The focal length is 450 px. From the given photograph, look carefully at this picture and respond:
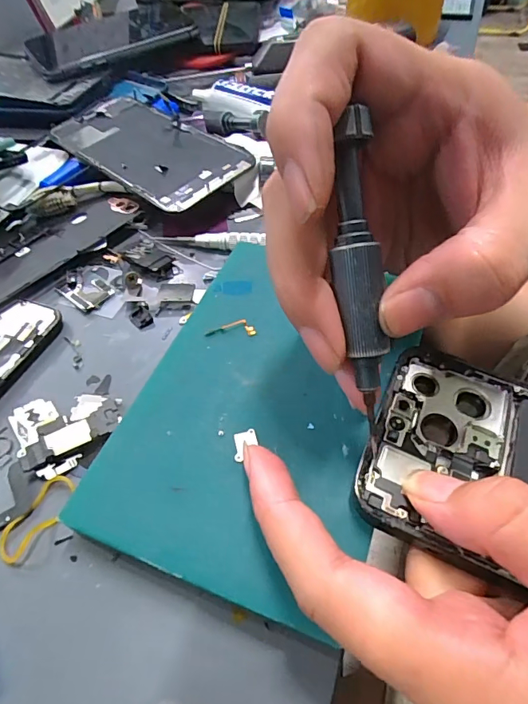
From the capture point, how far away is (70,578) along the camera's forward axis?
163mm

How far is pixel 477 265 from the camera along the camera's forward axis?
0.399 feet

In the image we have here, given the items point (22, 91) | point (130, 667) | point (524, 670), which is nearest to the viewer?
point (524, 670)

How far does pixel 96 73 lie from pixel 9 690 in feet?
1.415

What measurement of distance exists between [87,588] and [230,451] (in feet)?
0.230

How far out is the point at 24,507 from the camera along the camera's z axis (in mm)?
178

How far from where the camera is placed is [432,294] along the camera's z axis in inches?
5.08

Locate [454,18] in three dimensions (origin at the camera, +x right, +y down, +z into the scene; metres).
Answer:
(0.204, -0.358, 0.478)

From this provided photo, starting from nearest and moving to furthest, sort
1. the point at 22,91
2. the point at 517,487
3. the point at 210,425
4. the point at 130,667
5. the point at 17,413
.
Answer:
the point at 517,487
the point at 130,667
the point at 210,425
the point at 17,413
the point at 22,91

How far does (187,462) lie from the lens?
0.171 meters

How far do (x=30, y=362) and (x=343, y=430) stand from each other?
16.0cm

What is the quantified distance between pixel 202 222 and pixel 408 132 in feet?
0.570

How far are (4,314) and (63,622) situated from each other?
160mm

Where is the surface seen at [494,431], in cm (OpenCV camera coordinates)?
(8.8, 3.0, 16.9)

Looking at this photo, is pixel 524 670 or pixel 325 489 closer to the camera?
pixel 524 670

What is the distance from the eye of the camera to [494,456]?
0.531ft

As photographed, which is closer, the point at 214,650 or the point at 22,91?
the point at 214,650

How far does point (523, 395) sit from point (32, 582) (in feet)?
0.656

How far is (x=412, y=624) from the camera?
109 millimetres

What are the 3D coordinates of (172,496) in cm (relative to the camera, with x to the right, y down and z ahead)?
(-3.3, 5.3, 16.3)

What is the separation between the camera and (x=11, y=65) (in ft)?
1.321

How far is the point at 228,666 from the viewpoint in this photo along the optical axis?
14.5 cm

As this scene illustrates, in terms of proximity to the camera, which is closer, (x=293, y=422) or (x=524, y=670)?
(x=524, y=670)
